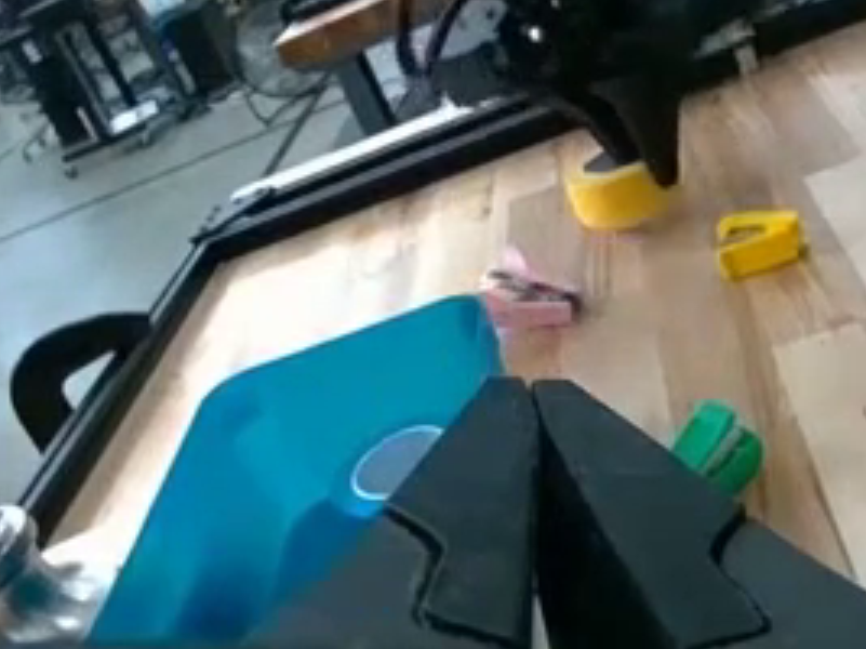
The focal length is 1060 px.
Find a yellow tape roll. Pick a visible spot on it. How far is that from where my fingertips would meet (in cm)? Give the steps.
Where the fingertips would meet: pixel (540, 450), depth ~ 11.0 cm
Yellow tape roll: pixel (617, 196), depth ~ 54.9 cm
Forward = object depth - fingertip depth = 54.9 - 11.0 = 43.9 cm
Right of the fingertips ~ 8.1 cm
Down from the fingertips ~ -5.5 cm
Distance = sqrt(forward**2 + right**2 + down**2) = sqrt(43.9**2 + 8.1**2 + (-5.5)**2) = 45.0 cm
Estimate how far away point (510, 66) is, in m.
0.49
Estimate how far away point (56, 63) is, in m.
4.92
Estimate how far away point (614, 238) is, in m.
0.55
